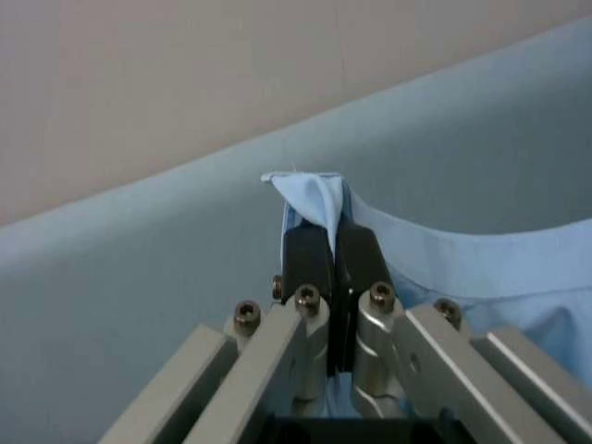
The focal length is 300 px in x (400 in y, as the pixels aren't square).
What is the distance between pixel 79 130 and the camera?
0.54 meters

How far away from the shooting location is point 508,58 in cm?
44.8

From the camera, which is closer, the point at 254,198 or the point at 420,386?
the point at 420,386

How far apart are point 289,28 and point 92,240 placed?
0.42 m

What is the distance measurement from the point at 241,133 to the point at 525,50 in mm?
461

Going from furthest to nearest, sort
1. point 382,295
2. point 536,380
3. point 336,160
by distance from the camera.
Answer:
point 336,160 > point 382,295 > point 536,380

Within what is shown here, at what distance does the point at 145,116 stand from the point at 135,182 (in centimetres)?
9.3

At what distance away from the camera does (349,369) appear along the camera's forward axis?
0.349ft

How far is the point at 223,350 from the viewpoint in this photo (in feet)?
0.25

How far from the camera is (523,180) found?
17.45 inches

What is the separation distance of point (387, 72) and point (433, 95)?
96 millimetres

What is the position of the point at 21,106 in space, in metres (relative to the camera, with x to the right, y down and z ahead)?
(-0.473, -0.153, 0.523)

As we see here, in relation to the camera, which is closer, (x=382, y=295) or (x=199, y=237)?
(x=382, y=295)

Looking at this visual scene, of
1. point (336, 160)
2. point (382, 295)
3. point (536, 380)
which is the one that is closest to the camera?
point (536, 380)

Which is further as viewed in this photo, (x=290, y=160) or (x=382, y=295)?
(x=290, y=160)

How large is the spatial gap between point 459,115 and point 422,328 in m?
0.43

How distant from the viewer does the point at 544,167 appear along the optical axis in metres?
0.44

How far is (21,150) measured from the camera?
55.1 centimetres

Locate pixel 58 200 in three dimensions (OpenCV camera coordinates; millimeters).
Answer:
(-460, -35, 587)

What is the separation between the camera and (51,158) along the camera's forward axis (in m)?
0.56

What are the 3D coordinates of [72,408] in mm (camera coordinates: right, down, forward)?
(-434, 274, 590)

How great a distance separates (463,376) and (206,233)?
1.475ft

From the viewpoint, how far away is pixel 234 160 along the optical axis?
19.23 inches
